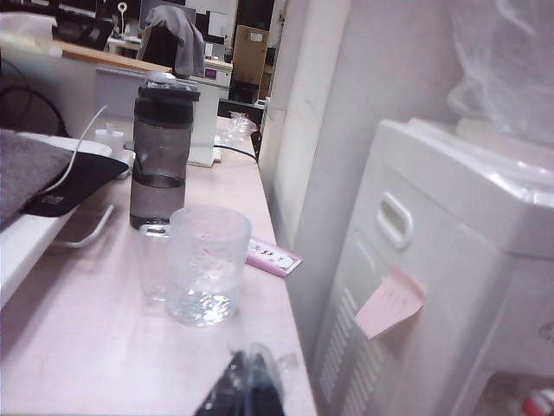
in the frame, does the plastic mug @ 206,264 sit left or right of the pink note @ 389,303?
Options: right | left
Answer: left
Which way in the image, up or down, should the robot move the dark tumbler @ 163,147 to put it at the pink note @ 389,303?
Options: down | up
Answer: down
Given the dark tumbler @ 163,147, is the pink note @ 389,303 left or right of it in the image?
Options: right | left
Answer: right
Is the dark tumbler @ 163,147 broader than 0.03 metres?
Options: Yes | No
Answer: Yes
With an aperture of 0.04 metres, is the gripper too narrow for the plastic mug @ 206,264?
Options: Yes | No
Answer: Yes
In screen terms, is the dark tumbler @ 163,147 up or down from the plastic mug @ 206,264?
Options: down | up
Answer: up
